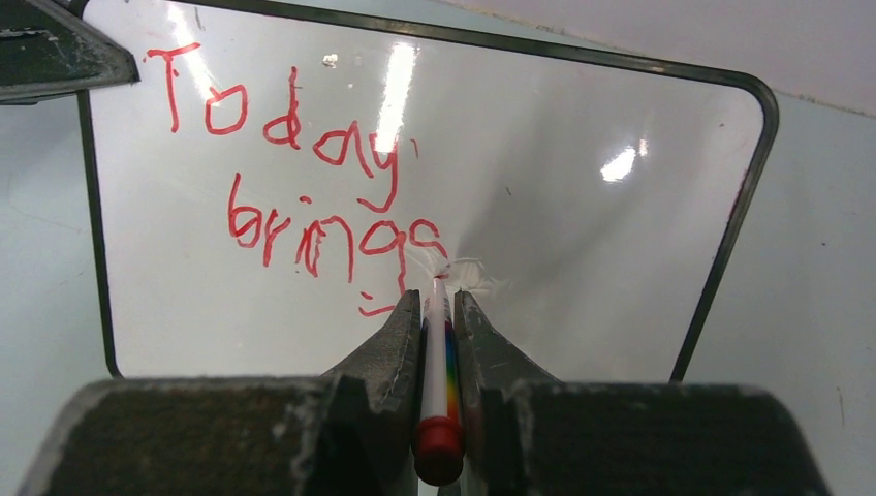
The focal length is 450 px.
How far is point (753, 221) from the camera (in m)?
0.35
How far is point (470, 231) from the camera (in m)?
0.20
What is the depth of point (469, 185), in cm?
19.4
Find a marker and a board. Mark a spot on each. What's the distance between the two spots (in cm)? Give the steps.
Marker: pixel (439, 446), depth ≈ 7.5 cm
Board: pixel (336, 154), depth ≈ 19.6 cm
Gap across the image ≈ 8.9 cm
Depth gap = 19.6 − 7.5 = 12.1 cm
Total distance = √(gap across the image² + depth gap²) = √(8.9² + 12.1²) = 15.0 cm
